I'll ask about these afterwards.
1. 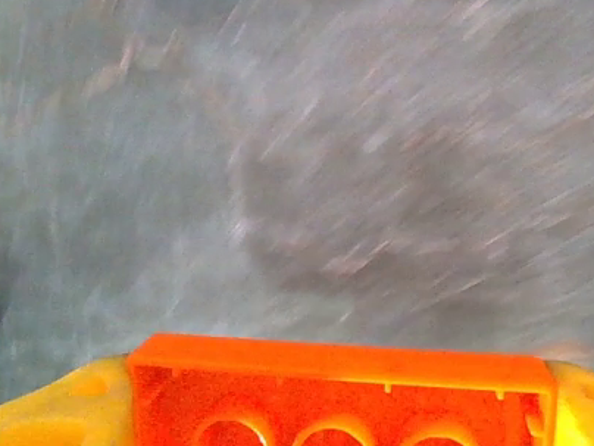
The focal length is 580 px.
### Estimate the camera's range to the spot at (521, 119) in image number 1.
approximately 132 millimetres

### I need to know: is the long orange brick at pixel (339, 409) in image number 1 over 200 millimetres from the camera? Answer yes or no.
no

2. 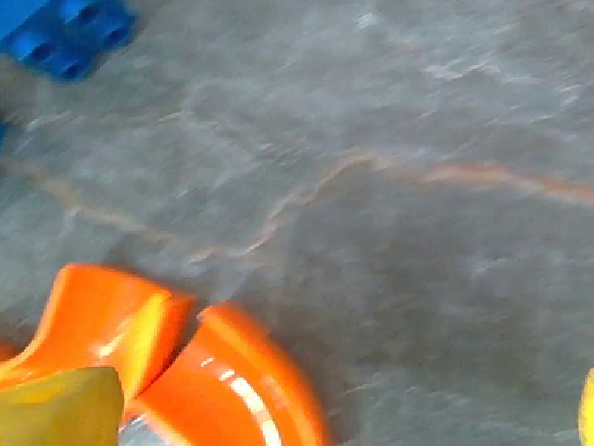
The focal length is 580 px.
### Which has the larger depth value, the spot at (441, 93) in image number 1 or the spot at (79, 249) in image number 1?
the spot at (79, 249) in image number 1

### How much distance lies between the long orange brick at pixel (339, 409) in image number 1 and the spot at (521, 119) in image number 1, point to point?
approximately 84 millimetres

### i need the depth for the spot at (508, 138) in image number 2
approximately 158 millimetres

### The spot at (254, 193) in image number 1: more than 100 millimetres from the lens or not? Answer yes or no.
yes

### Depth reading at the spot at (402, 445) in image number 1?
approximately 80 millimetres

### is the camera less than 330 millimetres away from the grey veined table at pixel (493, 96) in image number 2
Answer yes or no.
yes

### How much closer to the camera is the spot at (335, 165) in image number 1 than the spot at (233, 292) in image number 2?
29 millimetres

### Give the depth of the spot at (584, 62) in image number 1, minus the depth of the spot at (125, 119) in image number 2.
-51 millimetres

